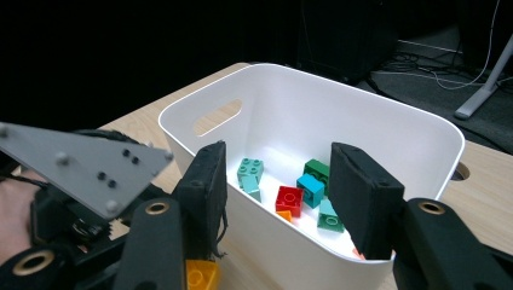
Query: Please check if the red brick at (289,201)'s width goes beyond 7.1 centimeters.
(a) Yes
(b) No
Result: (b)
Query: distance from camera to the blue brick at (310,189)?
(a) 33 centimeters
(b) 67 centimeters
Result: (a)
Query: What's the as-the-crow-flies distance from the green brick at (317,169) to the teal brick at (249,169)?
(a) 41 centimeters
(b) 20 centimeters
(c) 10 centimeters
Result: (c)
